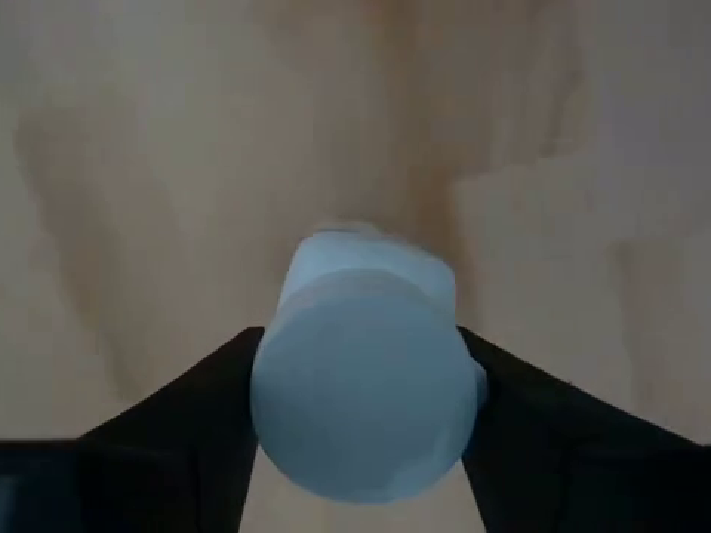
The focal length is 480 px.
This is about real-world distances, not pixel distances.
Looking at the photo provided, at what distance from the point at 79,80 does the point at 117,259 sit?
2.40 inches

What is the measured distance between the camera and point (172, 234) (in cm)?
16.3

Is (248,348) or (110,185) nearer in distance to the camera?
(248,348)

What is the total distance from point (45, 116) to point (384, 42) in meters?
0.115

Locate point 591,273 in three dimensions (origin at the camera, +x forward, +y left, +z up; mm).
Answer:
(169, -80, -2)

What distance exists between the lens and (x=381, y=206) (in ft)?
0.535

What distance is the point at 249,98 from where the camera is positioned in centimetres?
15.4

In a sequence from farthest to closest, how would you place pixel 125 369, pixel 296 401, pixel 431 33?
pixel 125 369 > pixel 431 33 > pixel 296 401

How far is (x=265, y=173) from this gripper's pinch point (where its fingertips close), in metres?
0.078

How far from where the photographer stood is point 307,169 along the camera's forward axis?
16.0cm

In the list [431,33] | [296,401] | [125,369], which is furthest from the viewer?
[125,369]

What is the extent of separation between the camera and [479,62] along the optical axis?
0.154m

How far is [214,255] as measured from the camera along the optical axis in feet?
0.541

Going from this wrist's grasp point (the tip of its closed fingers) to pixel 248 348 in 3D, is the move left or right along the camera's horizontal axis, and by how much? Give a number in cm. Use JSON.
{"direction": "left", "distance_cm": 2.1}

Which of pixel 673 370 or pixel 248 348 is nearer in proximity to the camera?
pixel 248 348

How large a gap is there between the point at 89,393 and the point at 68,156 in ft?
0.291

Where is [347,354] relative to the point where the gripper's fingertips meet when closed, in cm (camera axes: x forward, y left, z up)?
(-3.2, 0.2, 0.6)

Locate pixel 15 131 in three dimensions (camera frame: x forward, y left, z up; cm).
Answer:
(15.4, 11.6, 4.6)

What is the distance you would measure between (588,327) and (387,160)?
9.2cm

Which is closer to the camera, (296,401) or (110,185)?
(296,401)

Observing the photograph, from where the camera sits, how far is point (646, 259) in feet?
0.554

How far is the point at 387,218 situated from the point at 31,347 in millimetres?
141

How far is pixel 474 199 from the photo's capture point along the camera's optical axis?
0.163 m

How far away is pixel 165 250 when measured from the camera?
0.539 feet

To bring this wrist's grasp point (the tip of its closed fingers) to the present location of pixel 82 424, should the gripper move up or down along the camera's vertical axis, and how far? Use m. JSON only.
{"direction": "down", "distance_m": 0.041}

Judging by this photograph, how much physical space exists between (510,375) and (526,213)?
9.5cm

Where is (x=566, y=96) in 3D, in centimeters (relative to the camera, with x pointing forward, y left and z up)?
(15.7, -6.6, 5.3)
